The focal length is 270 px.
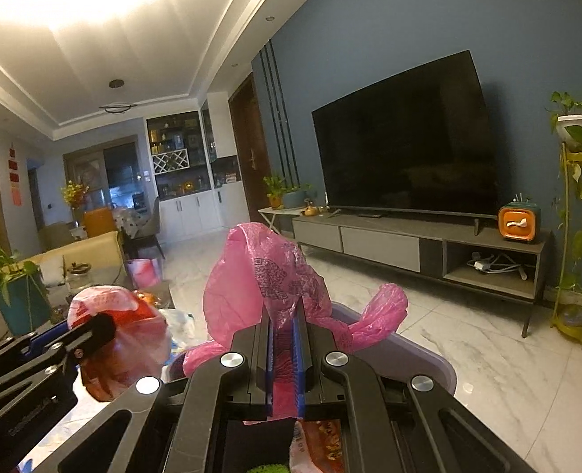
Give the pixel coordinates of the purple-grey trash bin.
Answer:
(439, 360)

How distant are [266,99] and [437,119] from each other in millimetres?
2345

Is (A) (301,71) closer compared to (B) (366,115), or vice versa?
(B) (366,115)

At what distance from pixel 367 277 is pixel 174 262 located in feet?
7.956

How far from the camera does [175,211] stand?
14.893 ft

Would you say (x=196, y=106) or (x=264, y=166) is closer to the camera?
(x=264, y=166)

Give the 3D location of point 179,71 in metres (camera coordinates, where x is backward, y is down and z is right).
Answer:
(-3.187, -2.367, -1.567)

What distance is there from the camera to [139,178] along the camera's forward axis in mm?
4262

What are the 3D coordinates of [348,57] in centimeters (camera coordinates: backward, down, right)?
(-174.0, -136.2, 44.5)

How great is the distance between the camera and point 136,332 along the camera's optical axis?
5.63 inches

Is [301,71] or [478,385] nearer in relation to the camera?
[478,385]

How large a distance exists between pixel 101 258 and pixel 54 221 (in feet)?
10.498

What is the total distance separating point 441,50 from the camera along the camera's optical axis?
1114mm

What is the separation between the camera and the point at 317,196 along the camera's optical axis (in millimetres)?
2665

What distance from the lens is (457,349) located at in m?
0.863

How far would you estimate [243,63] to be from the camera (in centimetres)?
310.6

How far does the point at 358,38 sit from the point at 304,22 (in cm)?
78.9

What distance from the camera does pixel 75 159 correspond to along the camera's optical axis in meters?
3.648

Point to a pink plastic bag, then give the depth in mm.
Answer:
(266, 283), 115 mm
